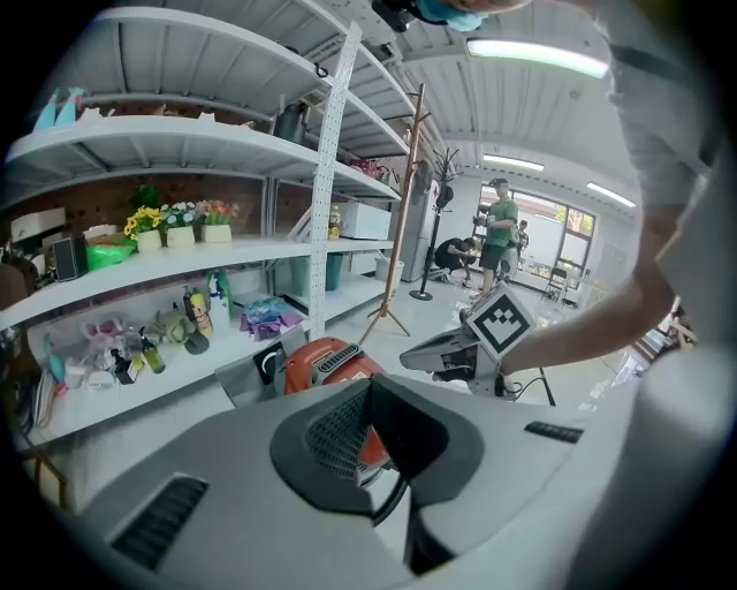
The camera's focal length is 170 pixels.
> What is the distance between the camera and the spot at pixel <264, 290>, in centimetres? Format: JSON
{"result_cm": 121.2}
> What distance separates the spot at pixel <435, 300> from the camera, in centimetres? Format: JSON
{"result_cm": 206.1}
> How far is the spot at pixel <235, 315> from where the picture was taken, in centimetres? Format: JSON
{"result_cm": 84.9}
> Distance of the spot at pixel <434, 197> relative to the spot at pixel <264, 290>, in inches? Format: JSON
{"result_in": 97.6}
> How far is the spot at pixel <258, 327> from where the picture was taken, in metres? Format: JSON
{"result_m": 0.755}
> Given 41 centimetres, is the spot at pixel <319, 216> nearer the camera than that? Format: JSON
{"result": false}
